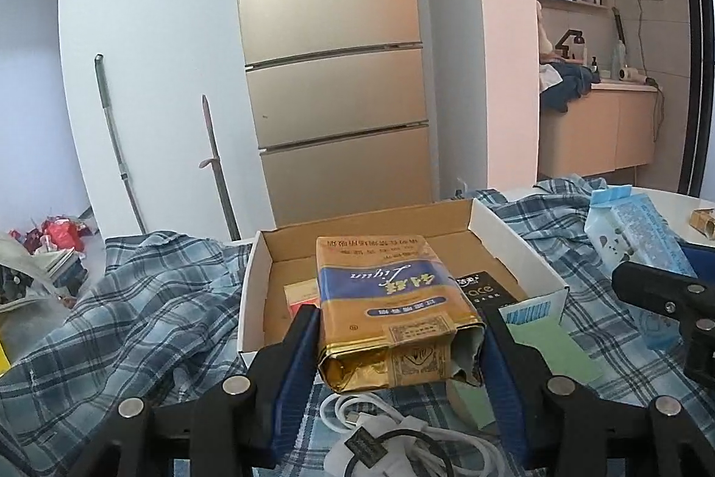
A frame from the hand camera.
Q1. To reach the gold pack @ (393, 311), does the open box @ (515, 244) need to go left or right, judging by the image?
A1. Left

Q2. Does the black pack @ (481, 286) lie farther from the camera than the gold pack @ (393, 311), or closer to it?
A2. Farther

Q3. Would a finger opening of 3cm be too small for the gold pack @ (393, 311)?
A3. Yes

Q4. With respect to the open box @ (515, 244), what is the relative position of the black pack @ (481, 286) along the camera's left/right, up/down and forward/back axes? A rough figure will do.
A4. Left 4cm, down 3cm, back 4cm

